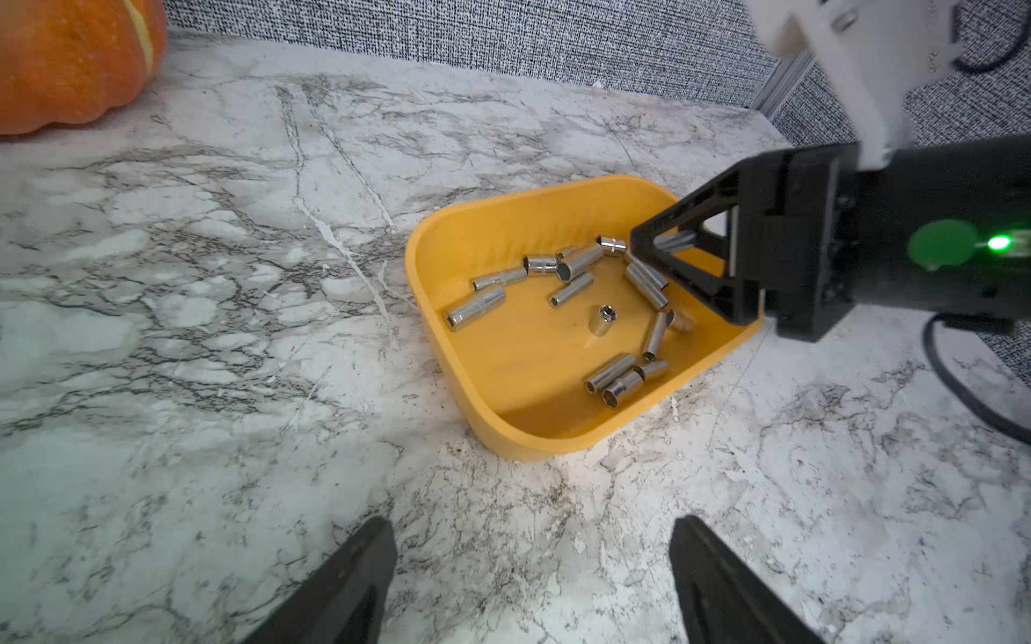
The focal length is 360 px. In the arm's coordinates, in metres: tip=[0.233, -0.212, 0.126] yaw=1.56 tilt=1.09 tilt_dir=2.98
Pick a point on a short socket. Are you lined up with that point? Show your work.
Short socket: pixel (585, 280)
Spot straight below the gripper: (465, 561)
Error right in the picture ≈ 0.078 m
Error up in the picture ≈ 0.186 m
Picture right, in the arm's axes = (cos(yaw), sin(yaw)) = (cos(1.56), sin(1.56)) = (0.011, 1.000)
Picture up, in the arm's axes = (-sin(yaw), cos(yaw)) = (-1.000, 0.011)
Move = error right · picture right + error up · picture up = 0.078 · (0.011, 1.000) + 0.186 · (-1.000, 0.011) = (-0.185, 0.080) m
New position = tip + move = (0.233, -0.212) + (-0.185, 0.080) = (0.048, -0.132) m
Length of the move = √((-0.185)² + 0.080²) = 0.202 m
Lined up (within 0.02 m)? 0.202 ≥ 0.02, so no
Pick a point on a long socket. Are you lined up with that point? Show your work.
Long socket: pixel (646, 287)
Spot straight below the gripper: (465, 561)
Error right in the picture ≈ 0.134 m
Error up in the picture ≈ 0.189 m
Picture right, in the arm's axes = (cos(yaw), sin(yaw)) = (cos(1.56), sin(1.56)) = (0.011, 1.000)
Picture up, in the arm's axes = (-sin(yaw), cos(yaw)) = (-1.000, 0.011)
Move = error right · picture right + error up · picture up = 0.134 · (0.011, 1.000) + 0.189 · (-1.000, 0.011) = (-0.188, 0.136) m
New position = tip + move = (0.233, -0.212) + (-0.188, 0.136) = (0.045, -0.076) m
Length of the move = √((-0.188)² + 0.136²) = 0.232 m
Lined up (within 0.02 m)? 0.232 ≥ 0.02, so no
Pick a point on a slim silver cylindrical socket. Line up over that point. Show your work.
Slim silver cylindrical socket: pixel (621, 363)
Spot straight below the gripper: (465, 561)
Error right in the picture ≈ 0.102 m
Error up in the picture ≈ 0.118 m
Picture right, in the arm's axes = (cos(yaw), sin(yaw)) = (cos(1.56), sin(1.56)) = (0.011, 1.000)
Picture up, in the arm's axes = (-sin(yaw), cos(yaw)) = (-1.000, 0.011)
Move = error right · picture right + error up · picture up = 0.102 · (0.011, 1.000) + 0.118 · (-1.000, 0.011) = (-0.117, 0.103) m
New position = tip + move = (0.233, -0.212) + (-0.117, 0.103) = (0.116, -0.109) m
Length of the move = √((-0.117)² + 0.103²) = 0.156 m
Lined up already (within 0.02 m)? 0.156 ≥ 0.02, so no
